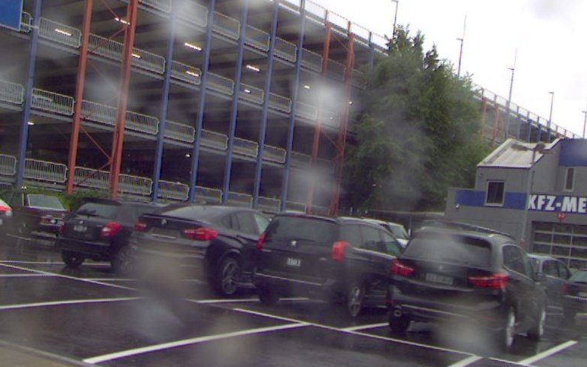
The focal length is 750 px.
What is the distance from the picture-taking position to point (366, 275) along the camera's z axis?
11.0m

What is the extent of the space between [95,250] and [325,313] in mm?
4921

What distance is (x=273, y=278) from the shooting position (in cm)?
1234

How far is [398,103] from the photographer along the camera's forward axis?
4712 cm

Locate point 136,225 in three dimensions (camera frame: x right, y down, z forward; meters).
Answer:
(-2.83, 0.72, 13.29)

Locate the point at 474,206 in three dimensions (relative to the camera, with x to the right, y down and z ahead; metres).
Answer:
(11.00, 1.44, 46.46)

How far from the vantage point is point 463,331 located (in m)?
12.7

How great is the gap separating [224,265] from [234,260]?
0.43 meters

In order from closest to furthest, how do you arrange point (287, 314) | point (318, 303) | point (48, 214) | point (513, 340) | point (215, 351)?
1. point (215, 351)
2. point (513, 340)
3. point (287, 314)
4. point (318, 303)
5. point (48, 214)

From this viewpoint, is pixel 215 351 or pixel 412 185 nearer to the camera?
pixel 215 351

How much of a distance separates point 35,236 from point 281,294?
1488 centimetres

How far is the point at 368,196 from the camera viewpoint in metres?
49.8

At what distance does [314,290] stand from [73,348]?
5365mm

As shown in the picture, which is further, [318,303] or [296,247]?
[318,303]

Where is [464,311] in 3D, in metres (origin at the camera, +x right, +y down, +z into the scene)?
(2.34, 1.69, 10.31)

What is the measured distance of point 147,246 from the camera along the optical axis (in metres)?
13.0

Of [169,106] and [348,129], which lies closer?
[169,106]

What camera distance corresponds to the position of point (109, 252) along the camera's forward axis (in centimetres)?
1452

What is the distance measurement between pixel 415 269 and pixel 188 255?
12.9 feet

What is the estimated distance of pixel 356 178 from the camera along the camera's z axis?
159 ft

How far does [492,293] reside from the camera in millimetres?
10402

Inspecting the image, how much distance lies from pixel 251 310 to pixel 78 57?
26359 millimetres

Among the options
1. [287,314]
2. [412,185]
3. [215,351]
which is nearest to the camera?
[215,351]
